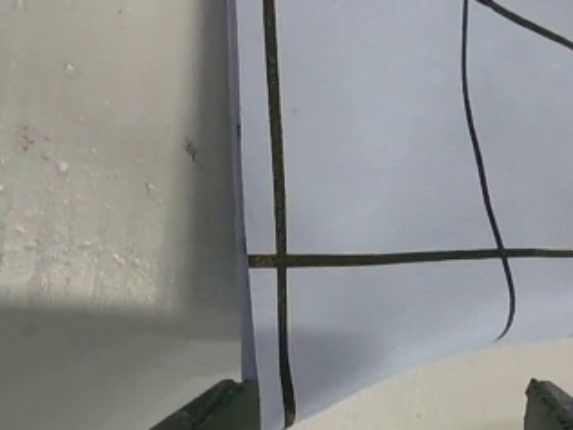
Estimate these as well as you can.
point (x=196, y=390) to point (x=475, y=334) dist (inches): 3.7
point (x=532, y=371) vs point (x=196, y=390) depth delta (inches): 3.8
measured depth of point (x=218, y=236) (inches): 6.4
